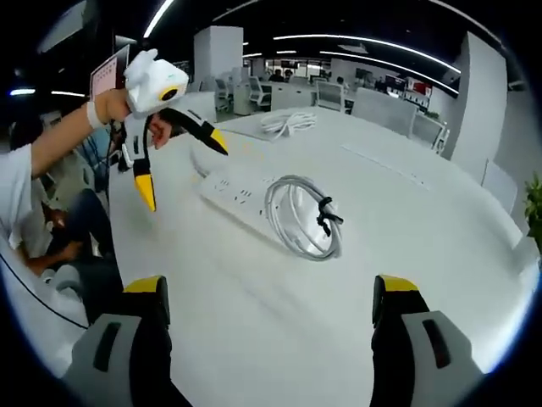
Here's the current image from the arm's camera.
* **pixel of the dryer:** no dryer in view
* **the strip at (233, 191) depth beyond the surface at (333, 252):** 128 mm
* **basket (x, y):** no basket in view
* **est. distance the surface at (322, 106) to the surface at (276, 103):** 877 mm
